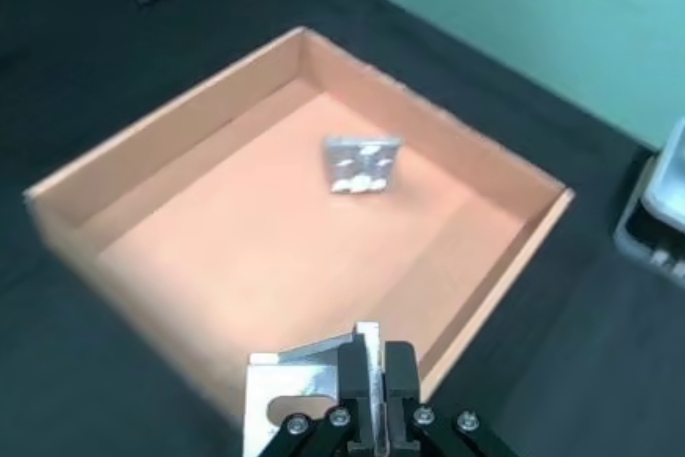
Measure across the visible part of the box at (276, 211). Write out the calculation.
True span ≈ 19.9 cm
Edge pixels: (147, 116), (462, 349)
Apparent span = √((462 - 147)² + (349 - 116)²) = 392 px
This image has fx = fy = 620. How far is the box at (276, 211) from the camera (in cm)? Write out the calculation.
Distance = focal length · true span / apparent span = 620 · 19.9 / 392 = 31.5 cm
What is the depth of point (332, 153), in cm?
34.9
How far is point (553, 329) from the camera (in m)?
0.327
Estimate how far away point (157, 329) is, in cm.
27.2
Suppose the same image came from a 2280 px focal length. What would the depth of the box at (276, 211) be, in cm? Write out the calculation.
Distance = focal length · true span / apparent span = 2280 · 19.9 / 392 = 115.7 cm
